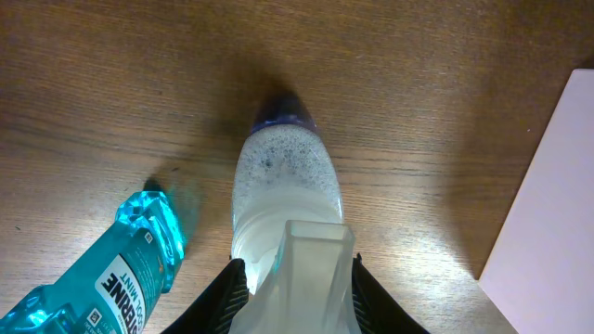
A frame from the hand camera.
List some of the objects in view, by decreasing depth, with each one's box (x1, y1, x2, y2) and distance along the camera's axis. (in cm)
- white flat box: [479, 70, 594, 334]; 20.7 cm
- teal plastic bottle: [0, 191, 193, 334]; 15.5 cm

